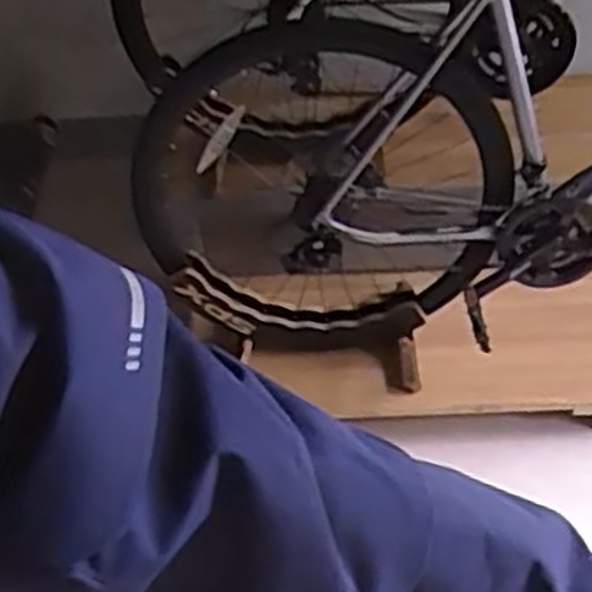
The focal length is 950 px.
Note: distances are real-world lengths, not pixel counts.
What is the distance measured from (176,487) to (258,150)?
1.61 meters

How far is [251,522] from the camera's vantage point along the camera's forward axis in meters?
0.35

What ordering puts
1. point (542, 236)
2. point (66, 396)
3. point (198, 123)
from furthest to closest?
point (198, 123), point (542, 236), point (66, 396)

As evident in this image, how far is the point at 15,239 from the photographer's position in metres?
0.33

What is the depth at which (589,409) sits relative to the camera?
177.2 centimetres

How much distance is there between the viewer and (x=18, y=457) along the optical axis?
317 millimetres

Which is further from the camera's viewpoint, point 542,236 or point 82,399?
point 542,236

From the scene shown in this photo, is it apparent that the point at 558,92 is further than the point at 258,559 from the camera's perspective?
Yes

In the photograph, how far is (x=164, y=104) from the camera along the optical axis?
1.92 meters

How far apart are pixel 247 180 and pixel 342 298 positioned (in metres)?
0.31

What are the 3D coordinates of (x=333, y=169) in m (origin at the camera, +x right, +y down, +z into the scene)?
(0.069, -0.231, 1.767)

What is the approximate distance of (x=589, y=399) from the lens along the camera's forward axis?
69.06 inches

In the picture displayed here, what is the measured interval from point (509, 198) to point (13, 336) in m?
1.54

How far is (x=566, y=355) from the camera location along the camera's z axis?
6.139 feet

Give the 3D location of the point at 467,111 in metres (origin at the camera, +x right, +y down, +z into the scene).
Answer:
(0.290, -0.310, 1.631)

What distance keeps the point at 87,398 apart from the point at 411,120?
5.632ft

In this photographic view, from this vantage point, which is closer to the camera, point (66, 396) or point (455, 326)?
point (66, 396)

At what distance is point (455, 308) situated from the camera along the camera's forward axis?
1.79 metres

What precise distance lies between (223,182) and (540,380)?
0.71m

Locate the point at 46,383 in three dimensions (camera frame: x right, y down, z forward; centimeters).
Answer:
(-8.4, 3.0, 32.0)

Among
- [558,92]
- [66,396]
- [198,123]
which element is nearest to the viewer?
[66,396]

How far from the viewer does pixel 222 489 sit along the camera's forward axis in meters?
0.35

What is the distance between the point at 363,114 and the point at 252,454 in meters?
1.57
